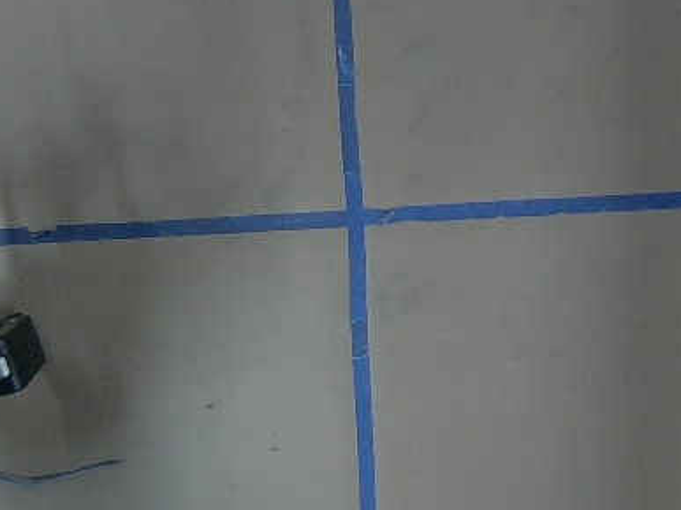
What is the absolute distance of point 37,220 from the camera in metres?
0.483

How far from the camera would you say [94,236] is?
19.09 inches

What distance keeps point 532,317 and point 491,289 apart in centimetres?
3.1

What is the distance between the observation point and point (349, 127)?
48.0cm

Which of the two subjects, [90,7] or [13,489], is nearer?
[90,7]

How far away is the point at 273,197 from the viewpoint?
48.4 cm

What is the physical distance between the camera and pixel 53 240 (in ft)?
1.589

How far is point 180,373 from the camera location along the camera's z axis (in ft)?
1.626

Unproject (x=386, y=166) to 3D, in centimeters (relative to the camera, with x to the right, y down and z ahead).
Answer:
(2.7, -5.2, 48.3)

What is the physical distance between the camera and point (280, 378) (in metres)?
0.497

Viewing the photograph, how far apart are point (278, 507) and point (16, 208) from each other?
239mm

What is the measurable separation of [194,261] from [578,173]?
9.20 inches

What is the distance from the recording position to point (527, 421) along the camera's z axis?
503 millimetres

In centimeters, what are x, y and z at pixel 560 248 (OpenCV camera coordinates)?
(13.2, -0.4, 49.1)

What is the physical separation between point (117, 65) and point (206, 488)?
0.258 m

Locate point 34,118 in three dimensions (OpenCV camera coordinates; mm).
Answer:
(-176, -78, 476)

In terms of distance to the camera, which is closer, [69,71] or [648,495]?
[69,71]

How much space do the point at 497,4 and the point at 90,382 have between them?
328mm

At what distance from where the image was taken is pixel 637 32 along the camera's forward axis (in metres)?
0.476

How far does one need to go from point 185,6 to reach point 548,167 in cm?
23.0

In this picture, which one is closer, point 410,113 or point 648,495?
point 410,113
